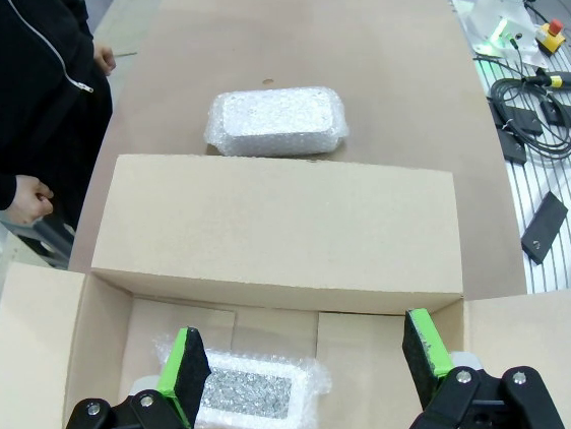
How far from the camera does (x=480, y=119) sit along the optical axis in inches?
19.87

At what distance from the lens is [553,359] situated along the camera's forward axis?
0.239m

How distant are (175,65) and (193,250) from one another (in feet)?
1.248

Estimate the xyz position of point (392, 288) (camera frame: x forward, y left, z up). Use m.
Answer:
(0.297, -0.090, -0.062)

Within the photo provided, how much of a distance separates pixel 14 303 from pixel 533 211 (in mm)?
822

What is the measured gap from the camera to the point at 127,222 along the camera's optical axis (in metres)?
0.324

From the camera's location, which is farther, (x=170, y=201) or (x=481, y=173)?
(x=481, y=173)

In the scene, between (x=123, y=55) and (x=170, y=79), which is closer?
(x=170, y=79)

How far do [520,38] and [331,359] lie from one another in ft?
2.963

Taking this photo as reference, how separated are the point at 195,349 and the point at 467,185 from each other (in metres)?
0.443

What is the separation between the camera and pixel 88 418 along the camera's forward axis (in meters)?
0.080

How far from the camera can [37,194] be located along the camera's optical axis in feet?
1.839

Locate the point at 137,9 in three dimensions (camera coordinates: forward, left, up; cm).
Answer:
(212.8, 101.3, 142.3)

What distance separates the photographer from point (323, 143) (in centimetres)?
44.9

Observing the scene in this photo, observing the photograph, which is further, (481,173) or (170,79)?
(170,79)

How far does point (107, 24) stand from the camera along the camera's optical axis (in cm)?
206.8

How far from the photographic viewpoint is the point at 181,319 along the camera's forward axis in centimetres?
38.8
